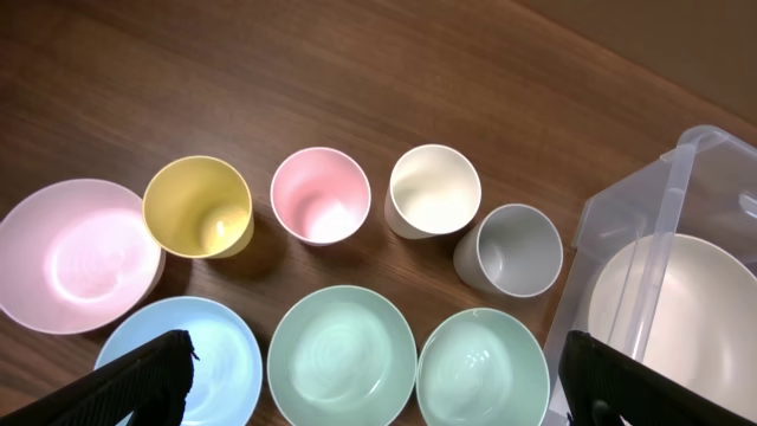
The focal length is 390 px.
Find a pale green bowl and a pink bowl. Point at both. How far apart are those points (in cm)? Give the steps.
Pale green bowl: pixel (343, 355), depth ≈ 34.8 cm
Pink bowl: pixel (79, 250), depth ≈ 33.4 cm
Difference in the image plane ≈ 25.0 cm
Depth difference = 34.8 - 33.4 = 1.4 cm
Total distance = sqrt(difference in the image plane^2 + depth difference^2) = sqrt(25.0^2 + 1.4^2) = 25.0 cm
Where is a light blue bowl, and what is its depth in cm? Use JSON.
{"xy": [221, 398], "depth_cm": 32.4}
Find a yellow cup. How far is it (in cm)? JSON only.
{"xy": [198, 200], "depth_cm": 33.8}
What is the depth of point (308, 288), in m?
0.358
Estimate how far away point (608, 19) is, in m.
0.458
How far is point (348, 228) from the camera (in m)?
0.361
